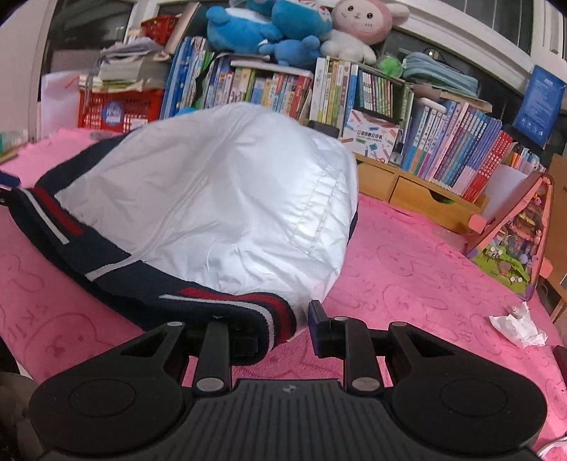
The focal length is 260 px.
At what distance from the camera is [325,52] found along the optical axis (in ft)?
1.718

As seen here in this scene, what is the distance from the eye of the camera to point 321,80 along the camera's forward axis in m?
0.553

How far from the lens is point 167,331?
0.082 metres

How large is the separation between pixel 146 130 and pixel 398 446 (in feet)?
1.406

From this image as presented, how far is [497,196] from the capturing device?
18.86 inches

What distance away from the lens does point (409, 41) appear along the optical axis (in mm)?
530

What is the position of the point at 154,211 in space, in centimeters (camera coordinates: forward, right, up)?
(22.8, -12.7, 3.2)

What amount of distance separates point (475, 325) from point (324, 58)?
631 mm

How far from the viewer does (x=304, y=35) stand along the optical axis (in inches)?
19.12

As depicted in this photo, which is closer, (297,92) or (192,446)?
(192,446)

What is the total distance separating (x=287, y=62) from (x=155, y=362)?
660mm

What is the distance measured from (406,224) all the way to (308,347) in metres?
0.388

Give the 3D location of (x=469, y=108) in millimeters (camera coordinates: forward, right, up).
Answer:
(465, 432, 328)

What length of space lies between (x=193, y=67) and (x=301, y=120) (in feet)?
1.023

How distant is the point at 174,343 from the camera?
2.95 inches

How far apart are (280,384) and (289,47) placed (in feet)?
2.195

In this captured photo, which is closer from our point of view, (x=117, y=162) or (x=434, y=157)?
(x=117, y=162)

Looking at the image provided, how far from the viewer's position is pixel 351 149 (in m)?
0.560

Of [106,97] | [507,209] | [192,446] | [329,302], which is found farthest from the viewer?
[106,97]

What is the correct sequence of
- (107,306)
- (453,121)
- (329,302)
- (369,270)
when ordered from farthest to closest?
(453,121), (369,270), (329,302), (107,306)

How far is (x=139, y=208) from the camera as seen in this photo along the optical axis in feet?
0.760

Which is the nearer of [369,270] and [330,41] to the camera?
[369,270]

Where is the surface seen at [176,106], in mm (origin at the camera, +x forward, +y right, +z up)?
(578, -288, 357)
